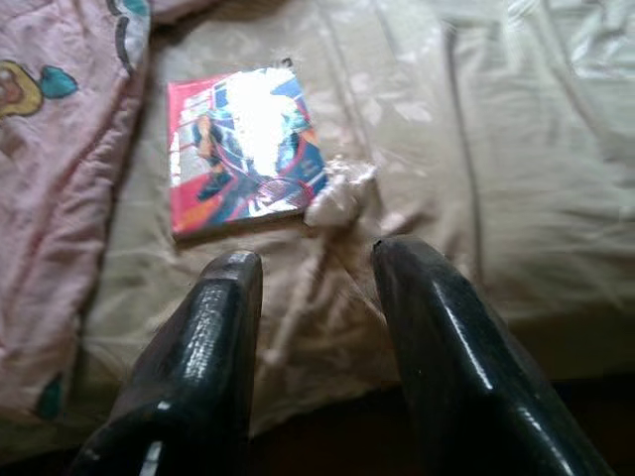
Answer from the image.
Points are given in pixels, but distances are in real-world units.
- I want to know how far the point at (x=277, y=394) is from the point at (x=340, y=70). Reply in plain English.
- 37.4 centimetres
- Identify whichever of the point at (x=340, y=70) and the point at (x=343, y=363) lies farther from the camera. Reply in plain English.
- The point at (x=340, y=70), it's more distant.
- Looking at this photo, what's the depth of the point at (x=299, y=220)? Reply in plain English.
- 37.1 centimetres or so.
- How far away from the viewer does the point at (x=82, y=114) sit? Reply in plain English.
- It's roughly 40.7 centimetres from the lens.
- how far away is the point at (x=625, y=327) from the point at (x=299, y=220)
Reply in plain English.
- Around 33.1 centimetres, point to point.
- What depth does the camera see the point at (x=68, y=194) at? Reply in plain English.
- Its depth is about 36.0 centimetres.
